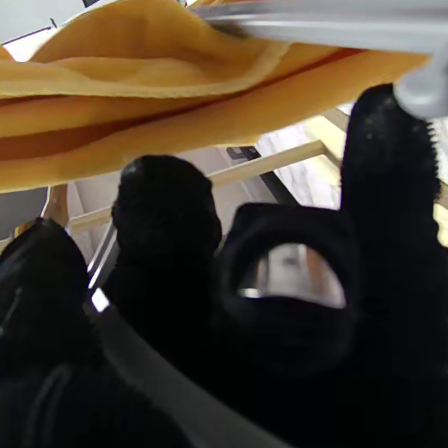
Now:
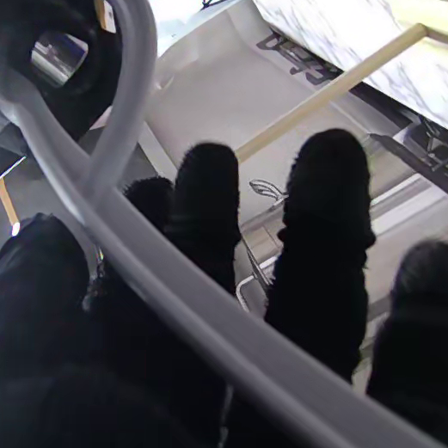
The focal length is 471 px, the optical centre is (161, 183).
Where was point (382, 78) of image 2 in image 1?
[288, 176]
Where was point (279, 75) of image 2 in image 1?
hidden
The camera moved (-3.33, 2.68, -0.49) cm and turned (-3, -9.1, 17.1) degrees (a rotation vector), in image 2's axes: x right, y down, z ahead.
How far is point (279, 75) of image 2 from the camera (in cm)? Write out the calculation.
In image 1: hidden, so can't triangulate
Depth by eye ≈ 80.3 cm
